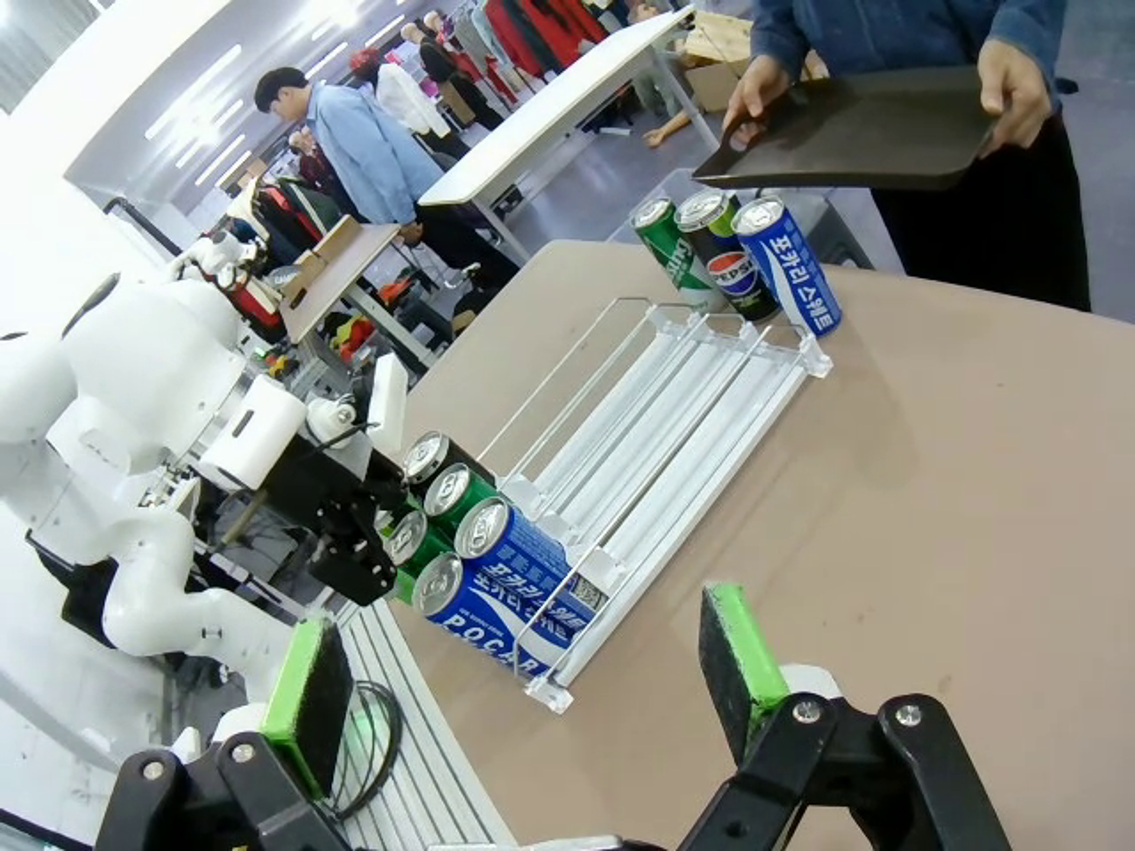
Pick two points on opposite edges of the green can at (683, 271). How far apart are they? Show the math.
True size ≈ 13.5 cm
Endpoints: (645, 202), (705, 311)
Size in the image = √((705 - 645)² + (311 - 202)²) = 124 px
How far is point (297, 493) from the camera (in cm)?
43.0
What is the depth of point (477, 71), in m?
3.806
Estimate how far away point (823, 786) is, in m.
0.092
